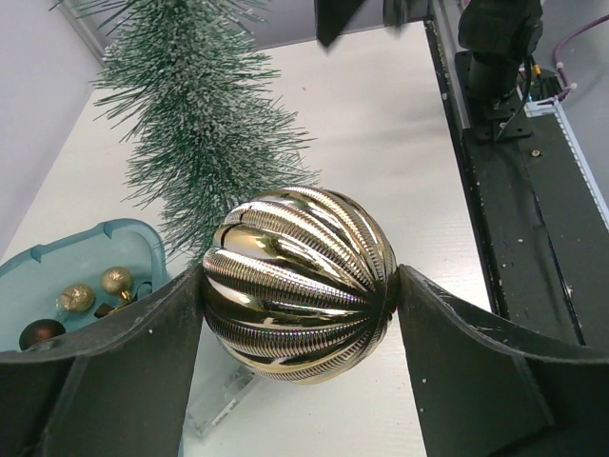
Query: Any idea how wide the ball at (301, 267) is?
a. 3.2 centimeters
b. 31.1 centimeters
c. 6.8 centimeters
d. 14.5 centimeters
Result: c.
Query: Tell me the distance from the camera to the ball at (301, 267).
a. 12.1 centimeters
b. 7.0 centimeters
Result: a.
